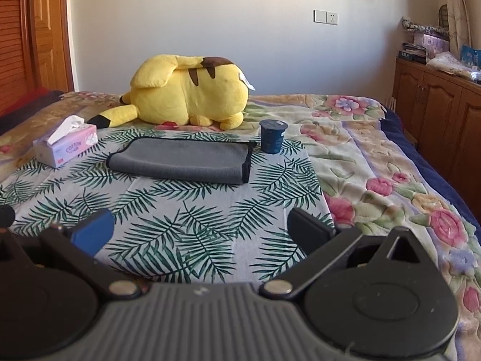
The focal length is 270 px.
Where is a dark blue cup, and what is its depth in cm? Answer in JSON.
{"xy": [272, 129], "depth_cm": 58.9}
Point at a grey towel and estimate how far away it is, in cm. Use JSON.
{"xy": [160, 158], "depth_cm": 57.4}
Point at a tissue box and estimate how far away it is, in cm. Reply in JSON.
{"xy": [55, 154], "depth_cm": 53.4}
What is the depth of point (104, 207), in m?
0.430
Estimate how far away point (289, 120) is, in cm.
86.8
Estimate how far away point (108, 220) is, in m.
0.117
